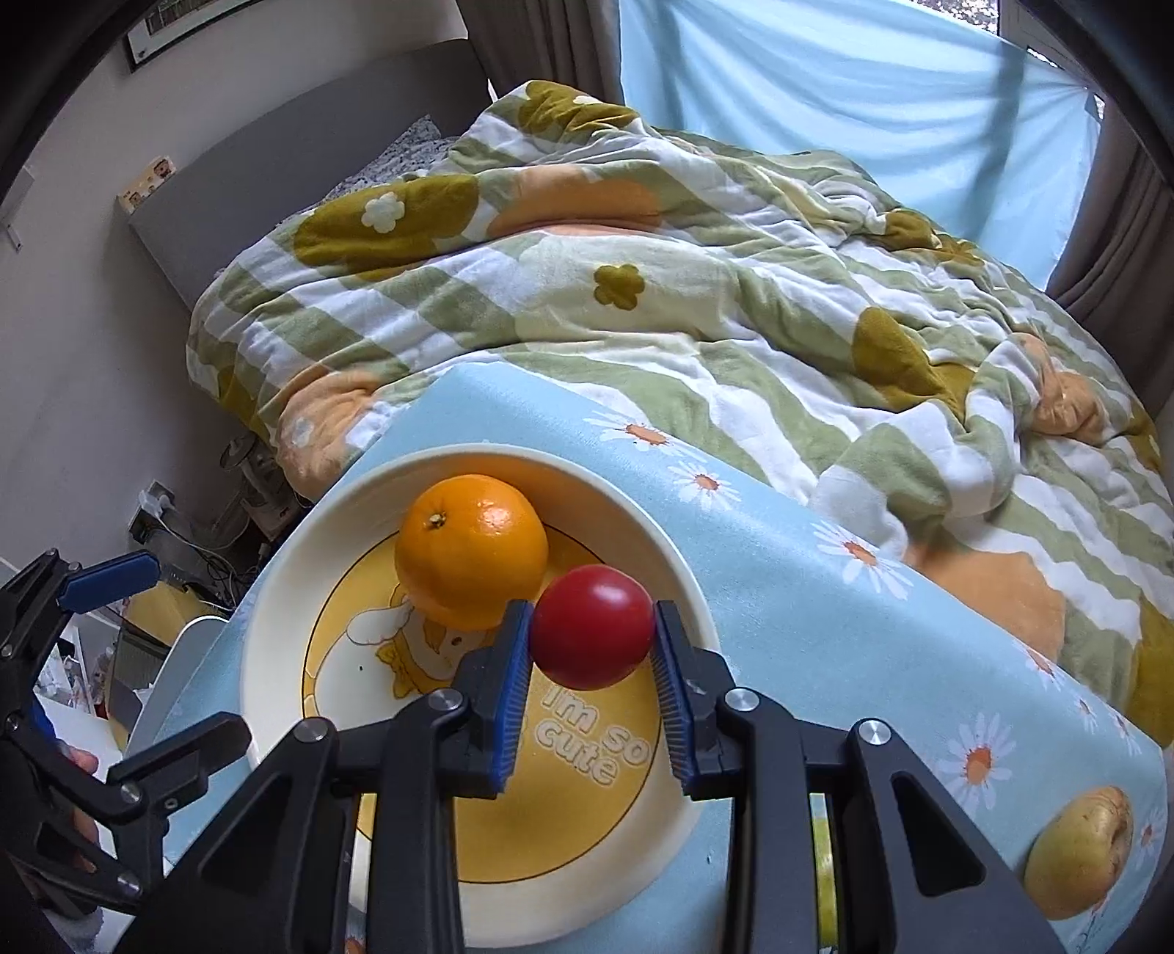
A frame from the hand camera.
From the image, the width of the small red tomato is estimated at 0.030 meters.
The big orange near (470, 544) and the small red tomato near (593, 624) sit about 0.058 meters from each other.
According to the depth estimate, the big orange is 0.143 meters from the camera.
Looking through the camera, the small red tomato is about 0.103 meters away.
